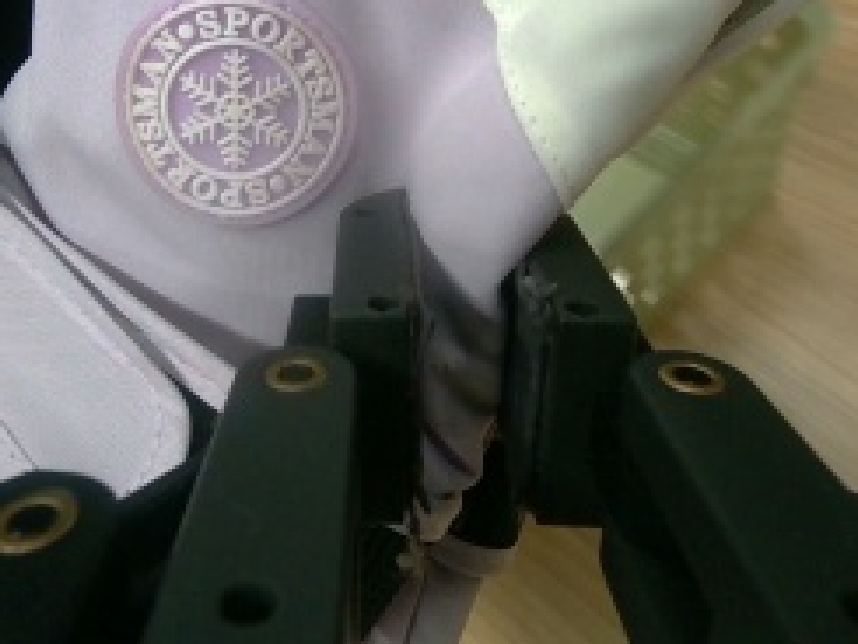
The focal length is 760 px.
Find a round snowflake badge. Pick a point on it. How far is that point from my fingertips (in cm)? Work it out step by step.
Where the fingertips would meet: pixel (433, 267), depth ≈ 11.2 cm
Round snowflake badge: pixel (232, 106), depth ≈ 9.2 cm
Ahead = object depth − fingertip depth = 9.2 − 11.2 = -2.0 cm
Right of the fingertips ≈ -2.6 cm
Down from the fingertips ≈ -2.1 cm
Straight-line distance = √(ahead² + right² + down²) = √((-2.0)² + (-2.6)² + (-2.1)²) = 3.9 cm
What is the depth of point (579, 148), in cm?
8.9
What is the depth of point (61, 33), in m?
0.09
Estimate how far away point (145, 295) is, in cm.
9.6
